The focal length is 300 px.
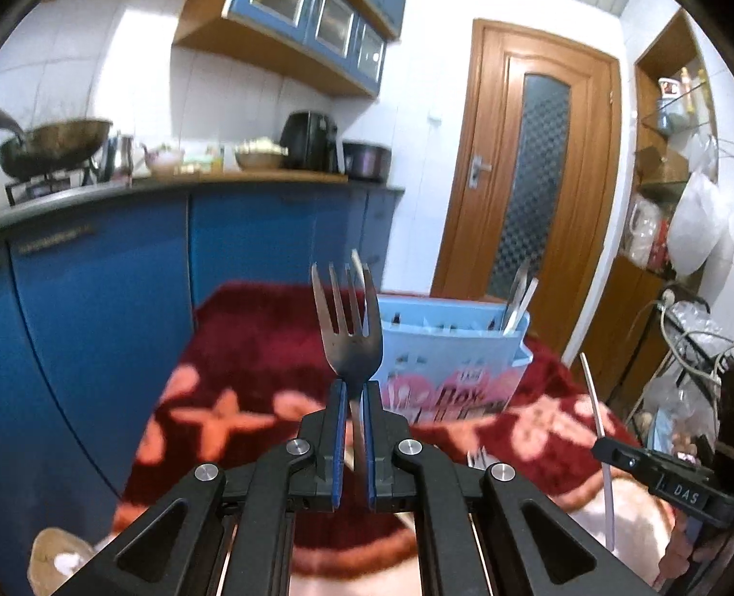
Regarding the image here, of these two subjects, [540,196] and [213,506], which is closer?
[213,506]

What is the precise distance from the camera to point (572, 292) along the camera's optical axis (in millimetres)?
1316

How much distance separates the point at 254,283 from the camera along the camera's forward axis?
0.533 m

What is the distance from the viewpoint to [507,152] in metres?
1.262

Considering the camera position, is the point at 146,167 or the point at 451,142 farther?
the point at 451,142

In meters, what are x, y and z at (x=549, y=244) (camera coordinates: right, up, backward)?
(0.940, 0.283, -1.314)

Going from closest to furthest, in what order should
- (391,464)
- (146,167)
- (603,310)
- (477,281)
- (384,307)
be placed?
(391,464), (384,307), (146,167), (603,310), (477,281)

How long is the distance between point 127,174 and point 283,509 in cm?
97.9

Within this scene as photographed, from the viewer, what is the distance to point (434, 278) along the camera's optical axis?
5.349 feet

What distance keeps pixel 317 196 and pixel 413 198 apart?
0.790 m

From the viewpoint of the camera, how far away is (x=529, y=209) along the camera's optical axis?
131.4cm

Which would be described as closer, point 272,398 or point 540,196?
point 272,398

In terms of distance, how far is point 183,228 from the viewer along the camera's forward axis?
50.5cm

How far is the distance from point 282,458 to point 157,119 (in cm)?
114.0

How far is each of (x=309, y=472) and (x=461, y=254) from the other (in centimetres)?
157.6

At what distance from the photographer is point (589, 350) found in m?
1.137

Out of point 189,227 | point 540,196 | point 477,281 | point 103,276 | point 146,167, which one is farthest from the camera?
point 477,281

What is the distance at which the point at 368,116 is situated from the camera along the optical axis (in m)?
1.480

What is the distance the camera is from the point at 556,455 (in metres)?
0.238

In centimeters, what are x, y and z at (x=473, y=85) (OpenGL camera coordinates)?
(56.8, 112.7, -119.9)

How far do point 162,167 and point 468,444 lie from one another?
2.858 ft

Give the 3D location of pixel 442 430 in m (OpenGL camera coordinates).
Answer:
(0.077, -0.132, -0.272)

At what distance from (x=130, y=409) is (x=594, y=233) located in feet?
6.295
